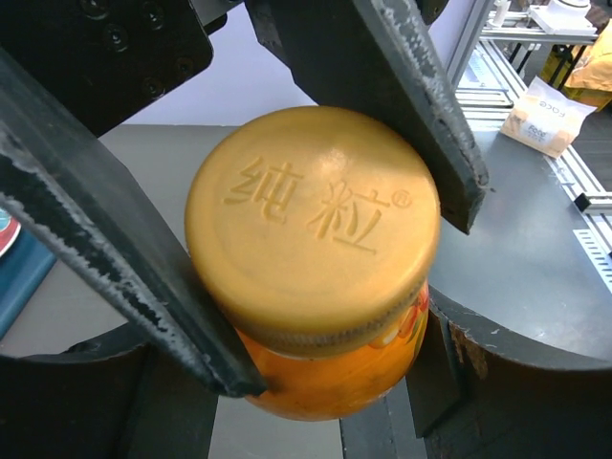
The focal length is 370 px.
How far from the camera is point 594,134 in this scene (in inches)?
89.82

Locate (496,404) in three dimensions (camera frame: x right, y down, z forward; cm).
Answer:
(3.4, 3.2, 6.7)

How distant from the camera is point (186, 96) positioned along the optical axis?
2.418 feet

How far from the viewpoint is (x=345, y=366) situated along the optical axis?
0.250 feet

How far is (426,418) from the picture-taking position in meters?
0.097

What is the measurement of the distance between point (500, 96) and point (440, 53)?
296 mm

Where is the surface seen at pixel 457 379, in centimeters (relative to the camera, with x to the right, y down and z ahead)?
(3.2, 3.3, 8.1)

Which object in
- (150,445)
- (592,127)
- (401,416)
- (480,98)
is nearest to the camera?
(150,445)

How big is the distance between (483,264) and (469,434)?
0.595 metres

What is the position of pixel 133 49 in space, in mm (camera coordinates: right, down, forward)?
(-44, -44, 91)

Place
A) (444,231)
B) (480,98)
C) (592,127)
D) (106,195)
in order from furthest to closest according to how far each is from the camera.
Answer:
(592,127)
(480,98)
(444,231)
(106,195)

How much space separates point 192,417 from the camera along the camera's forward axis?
0.096 meters

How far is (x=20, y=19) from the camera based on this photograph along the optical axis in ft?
0.248

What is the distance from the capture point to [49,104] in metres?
0.059

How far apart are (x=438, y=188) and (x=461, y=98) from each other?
0.971 meters

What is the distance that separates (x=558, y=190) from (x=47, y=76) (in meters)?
0.865

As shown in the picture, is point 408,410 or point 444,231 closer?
point 408,410

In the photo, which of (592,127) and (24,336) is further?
(592,127)

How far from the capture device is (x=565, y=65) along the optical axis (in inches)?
81.46

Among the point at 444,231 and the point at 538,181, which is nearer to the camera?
the point at 444,231

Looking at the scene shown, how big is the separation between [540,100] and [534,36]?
1.708 feet

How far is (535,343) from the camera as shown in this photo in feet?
0.248

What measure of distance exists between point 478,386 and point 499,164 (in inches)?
31.70
